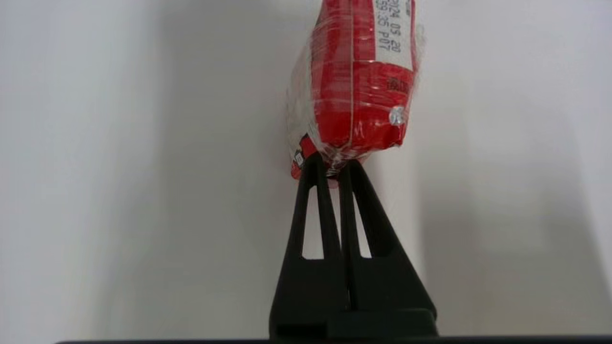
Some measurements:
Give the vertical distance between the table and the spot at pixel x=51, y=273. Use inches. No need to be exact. 0 in.
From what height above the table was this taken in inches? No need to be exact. 6 in.
